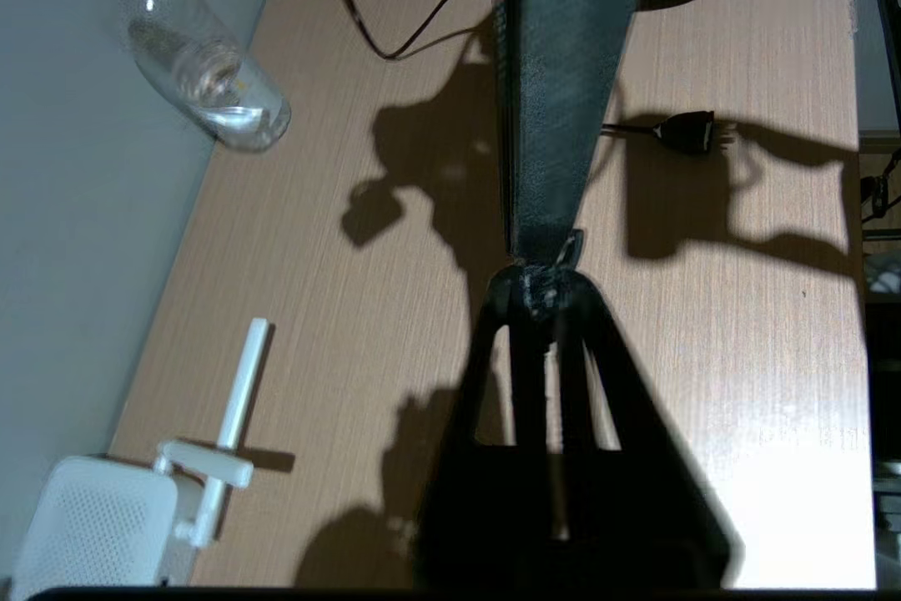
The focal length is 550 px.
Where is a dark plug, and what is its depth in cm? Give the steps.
Position in the image: (692, 133)
Edges: (655, 136), (714, 131)
Apparent size = √((714 - 655)² + (136 - 131)²) = 59 px
Physical size ≈ 3.7 cm
Distance = focal length × physical size / apparent size = 550 × 3.7 / 59 = 34.5 cm
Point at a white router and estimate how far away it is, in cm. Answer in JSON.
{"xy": [92, 526], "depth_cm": 32.1}
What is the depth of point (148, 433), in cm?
37.3
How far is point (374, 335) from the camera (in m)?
0.37
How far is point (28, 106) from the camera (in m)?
0.32
